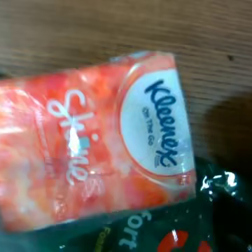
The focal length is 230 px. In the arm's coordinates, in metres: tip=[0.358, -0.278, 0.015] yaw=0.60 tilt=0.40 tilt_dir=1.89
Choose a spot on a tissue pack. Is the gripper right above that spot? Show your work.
Tissue pack: pixel (80, 140)
Spot straight below the gripper: (99, 207)
Offset right in the picture ≈ -0.008 m
Offset up in the picture ≈ 0.029 m
Picture right, in the arm's axes = (cos(yaw), sin(yaw)) = (cos(0.60), sin(0.60)) = (0.825, 0.565)
Picture up, in the arm's axes = (-sin(yaw), cos(yaw)) = (-0.565, 0.825)
Move = offset right × picture right + offset up × picture up = -0.008 × (0.825, 0.565) + 0.029 × (-0.565, 0.825) = (-0.023, 0.019) m
Target = tip + move = (0.358, -0.278) + (-0.023, 0.019) = (0.335, -0.259) m
Distance to move = √((-0.023)² + 0.019²) = 0.030 m
Lined up (within 0.02 m)? 0.030 ≥ 0.02, so no
